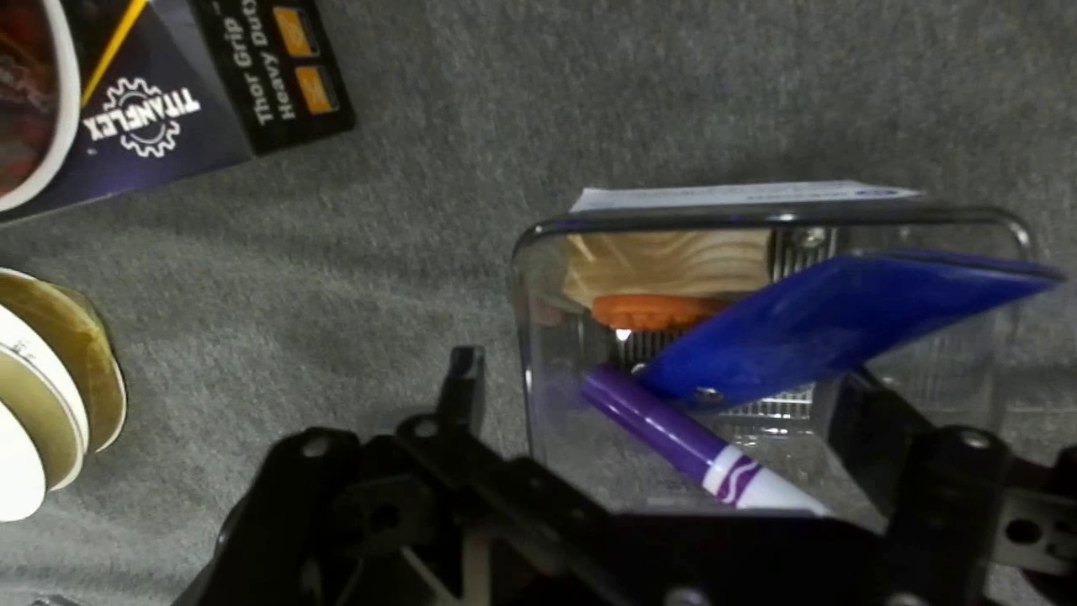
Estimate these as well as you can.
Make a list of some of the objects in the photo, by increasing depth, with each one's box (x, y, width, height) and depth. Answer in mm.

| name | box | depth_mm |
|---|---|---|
| purple marker | [581, 365, 249, 150] | 162 |
| tape roll | [0, 0, 82, 211] | 164 |
| white paper | [570, 181, 352, 31] | 191 |
| tape roll | [0, 270, 127, 182] | 266 |

